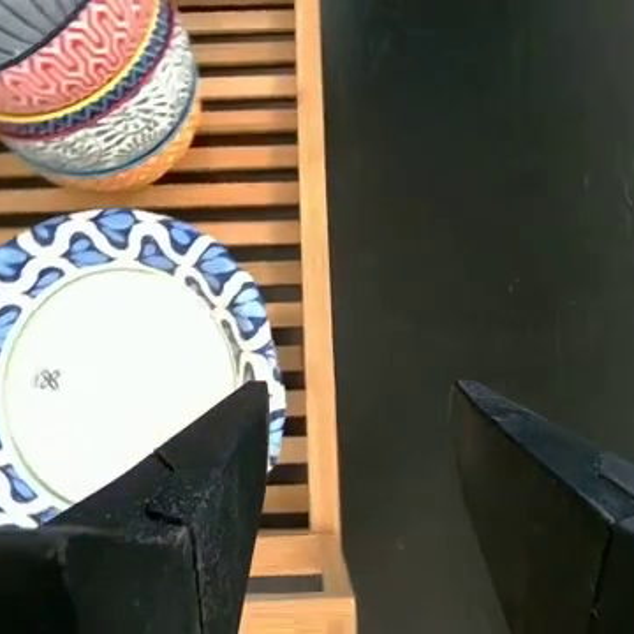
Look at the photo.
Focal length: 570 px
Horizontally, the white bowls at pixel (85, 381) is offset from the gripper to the left.
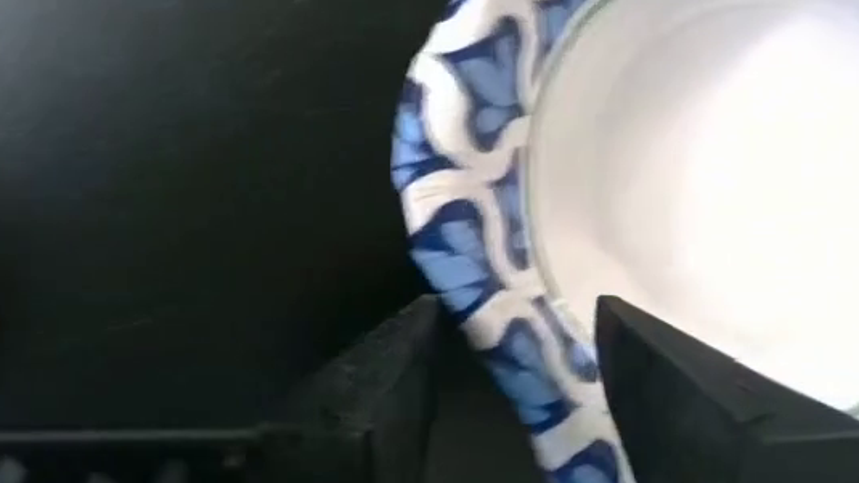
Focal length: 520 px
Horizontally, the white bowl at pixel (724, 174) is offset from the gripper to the right.
